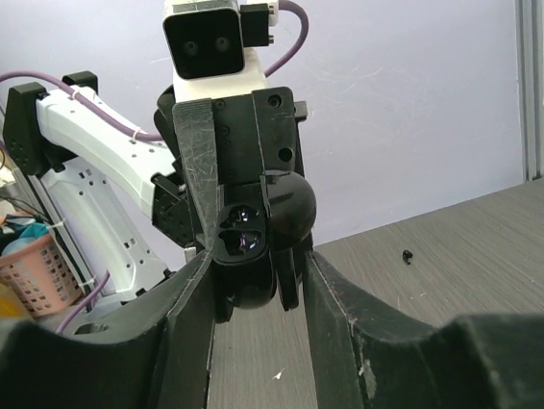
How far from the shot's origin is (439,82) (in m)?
0.755

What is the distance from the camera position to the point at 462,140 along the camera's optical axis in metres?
0.801

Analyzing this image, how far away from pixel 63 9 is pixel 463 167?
833mm

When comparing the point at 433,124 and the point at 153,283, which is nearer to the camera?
the point at 153,283

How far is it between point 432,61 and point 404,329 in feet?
2.590

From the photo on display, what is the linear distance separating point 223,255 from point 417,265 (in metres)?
0.565

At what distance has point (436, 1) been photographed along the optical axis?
2.307ft

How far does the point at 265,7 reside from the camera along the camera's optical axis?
215 millimetres

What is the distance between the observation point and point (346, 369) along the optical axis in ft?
0.223

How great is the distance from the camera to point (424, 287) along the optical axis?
0.573 meters

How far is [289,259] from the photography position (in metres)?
0.150

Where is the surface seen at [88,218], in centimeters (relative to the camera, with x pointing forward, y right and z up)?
(47.0, -23.1, -1.8)

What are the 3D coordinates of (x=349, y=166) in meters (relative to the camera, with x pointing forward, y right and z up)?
(0.804, 0.163, 0.079)

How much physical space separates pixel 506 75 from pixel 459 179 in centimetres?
22.2

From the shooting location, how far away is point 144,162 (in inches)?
14.47

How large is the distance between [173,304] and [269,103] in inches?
5.59

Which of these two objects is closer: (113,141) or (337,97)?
(113,141)

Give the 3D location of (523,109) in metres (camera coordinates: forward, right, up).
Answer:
(0.784, 0.518, 0.196)

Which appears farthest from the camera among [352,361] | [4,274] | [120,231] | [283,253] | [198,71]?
[4,274]

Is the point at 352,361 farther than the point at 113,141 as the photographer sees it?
No

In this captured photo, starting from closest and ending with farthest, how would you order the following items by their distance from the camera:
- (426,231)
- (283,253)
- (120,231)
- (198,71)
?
(283,253) < (198,71) < (120,231) < (426,231)

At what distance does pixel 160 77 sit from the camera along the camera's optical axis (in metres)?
0.691

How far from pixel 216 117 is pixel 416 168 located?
2.270 ft
